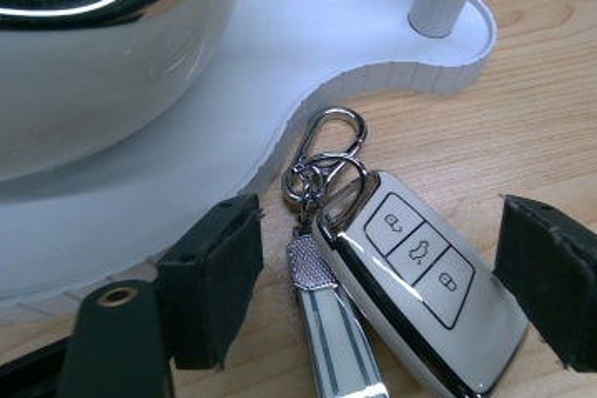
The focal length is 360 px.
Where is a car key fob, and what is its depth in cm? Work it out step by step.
Position in the image: (434, 302)
Opposite edges: (344, 188), (497, 377)
Size in the image = √((497 - 344)² + (377 - 188)²) = 243 px
True size ≈ 6.4 cm
Depth = focal length × true size / size in the image = 360 × 6.4 / 243 = 9.5 cm
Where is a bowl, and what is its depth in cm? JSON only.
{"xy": [100, 59], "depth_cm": 6.4}
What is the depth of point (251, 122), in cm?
12.3
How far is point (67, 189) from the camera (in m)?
0.10
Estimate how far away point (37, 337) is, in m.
0.10
